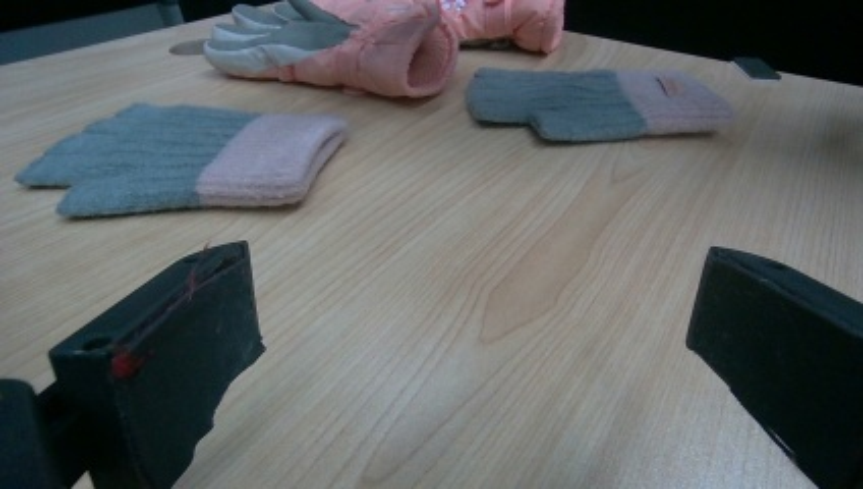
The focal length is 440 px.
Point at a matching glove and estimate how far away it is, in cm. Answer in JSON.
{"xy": [159, 157], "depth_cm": 23.2}
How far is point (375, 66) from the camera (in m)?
0.286
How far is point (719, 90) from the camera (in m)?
0.325
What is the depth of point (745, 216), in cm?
20.9
